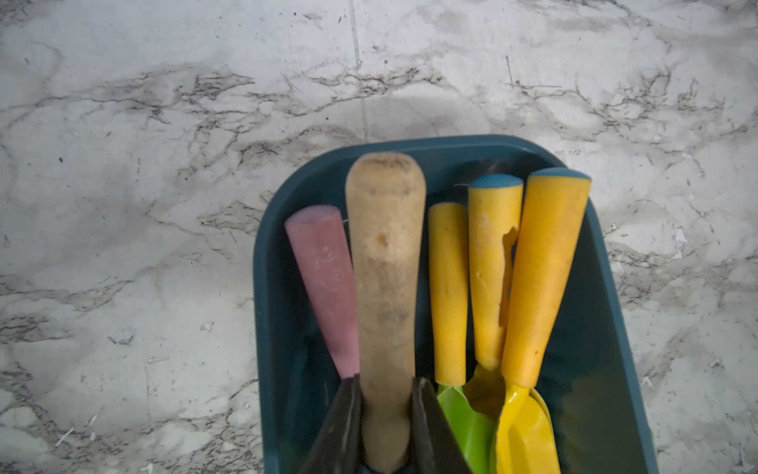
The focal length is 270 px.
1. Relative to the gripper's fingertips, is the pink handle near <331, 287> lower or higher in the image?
higher
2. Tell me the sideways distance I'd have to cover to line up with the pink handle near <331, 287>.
24 mm left
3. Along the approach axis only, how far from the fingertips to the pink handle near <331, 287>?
about 41 mm
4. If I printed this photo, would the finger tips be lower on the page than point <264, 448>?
no
